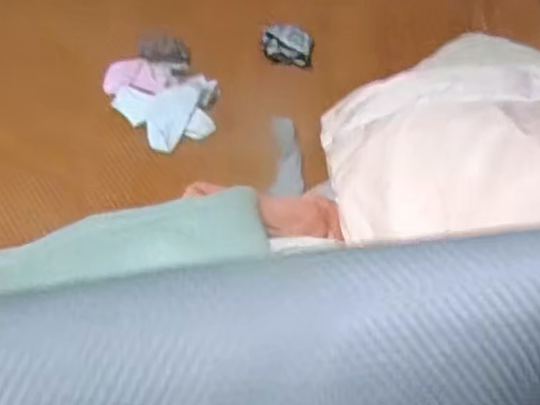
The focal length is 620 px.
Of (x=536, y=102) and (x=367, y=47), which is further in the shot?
(x=367, y=47)

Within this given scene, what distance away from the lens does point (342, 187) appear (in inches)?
32.99

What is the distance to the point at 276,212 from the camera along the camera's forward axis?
0.854 metres

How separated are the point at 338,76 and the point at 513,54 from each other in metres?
0.302

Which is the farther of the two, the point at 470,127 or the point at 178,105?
the point at 178,105

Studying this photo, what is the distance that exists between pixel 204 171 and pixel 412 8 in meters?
0.489

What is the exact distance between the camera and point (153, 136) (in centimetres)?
101.8

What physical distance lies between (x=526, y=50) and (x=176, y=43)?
1.971 feet

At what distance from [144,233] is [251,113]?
1.371 feet

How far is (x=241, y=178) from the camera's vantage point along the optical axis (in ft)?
3.797

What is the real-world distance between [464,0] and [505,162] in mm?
513

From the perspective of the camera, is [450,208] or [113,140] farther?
[113,140]

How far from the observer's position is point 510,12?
3.753ft

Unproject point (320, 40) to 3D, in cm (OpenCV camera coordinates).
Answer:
(9.2, -29.3, 113.1)

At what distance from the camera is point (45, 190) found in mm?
1102

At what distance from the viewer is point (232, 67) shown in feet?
3.805

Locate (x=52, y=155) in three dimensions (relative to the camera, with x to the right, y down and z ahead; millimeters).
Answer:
(-384, -82, 1119)

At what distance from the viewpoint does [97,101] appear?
1141 millimetres

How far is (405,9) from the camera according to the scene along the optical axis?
1.140 m

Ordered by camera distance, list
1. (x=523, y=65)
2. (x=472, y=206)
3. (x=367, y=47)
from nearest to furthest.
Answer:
1. (x=472, y=206)
2. (x=523, y=65)
3. (x=367, y=47)

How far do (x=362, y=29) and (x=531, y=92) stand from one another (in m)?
0.385

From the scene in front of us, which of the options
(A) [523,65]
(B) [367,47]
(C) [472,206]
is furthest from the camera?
(B) [367,47]

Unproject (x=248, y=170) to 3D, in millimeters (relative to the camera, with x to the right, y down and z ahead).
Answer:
(-40, -60, 1157)
